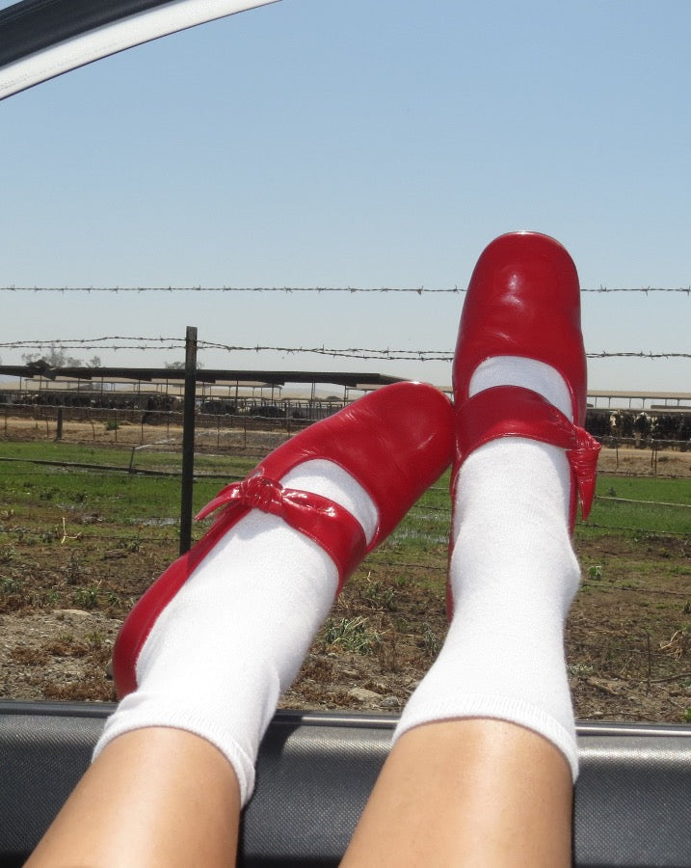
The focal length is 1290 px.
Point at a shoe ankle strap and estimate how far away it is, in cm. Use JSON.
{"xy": [294, 514], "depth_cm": 74.8}
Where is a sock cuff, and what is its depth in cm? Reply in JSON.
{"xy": [494, 713], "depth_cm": 54.9}
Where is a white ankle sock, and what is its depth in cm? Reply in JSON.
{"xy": [510, 580], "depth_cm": 65.4}
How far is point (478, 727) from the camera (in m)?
0.545
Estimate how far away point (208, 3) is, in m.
0.643
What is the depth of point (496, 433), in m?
0.820
